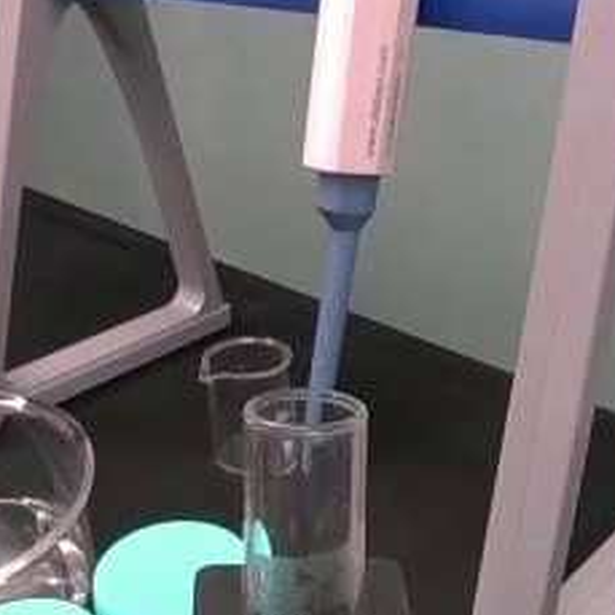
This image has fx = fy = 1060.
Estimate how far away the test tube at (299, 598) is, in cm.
15.0
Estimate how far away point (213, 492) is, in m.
0.455
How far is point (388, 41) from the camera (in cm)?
31.0
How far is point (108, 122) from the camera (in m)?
1.238
